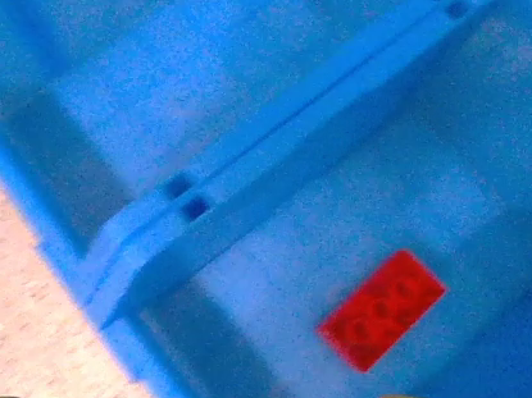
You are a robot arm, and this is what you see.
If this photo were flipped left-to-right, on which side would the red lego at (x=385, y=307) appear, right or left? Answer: left
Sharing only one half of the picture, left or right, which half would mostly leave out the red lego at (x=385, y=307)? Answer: left
